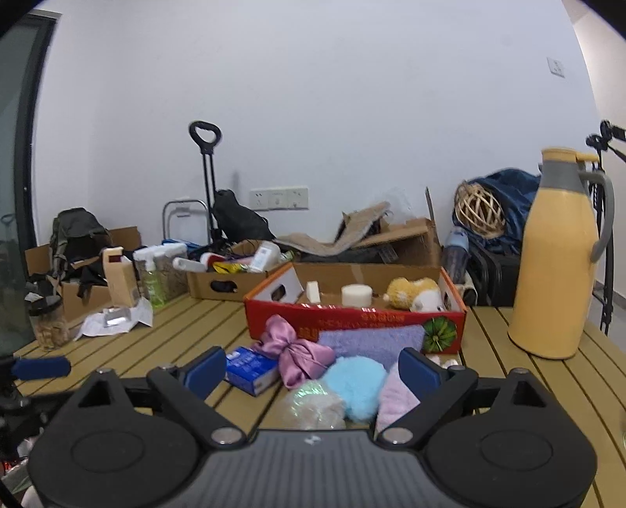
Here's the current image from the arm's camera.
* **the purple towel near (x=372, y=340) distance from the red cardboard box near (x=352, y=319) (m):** 0.051
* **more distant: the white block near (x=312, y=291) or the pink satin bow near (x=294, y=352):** white block
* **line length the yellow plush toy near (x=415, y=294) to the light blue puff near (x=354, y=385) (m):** 0.263
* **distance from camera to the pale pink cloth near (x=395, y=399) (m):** 0.257
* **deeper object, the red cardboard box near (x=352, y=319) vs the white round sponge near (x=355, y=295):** white round sponge
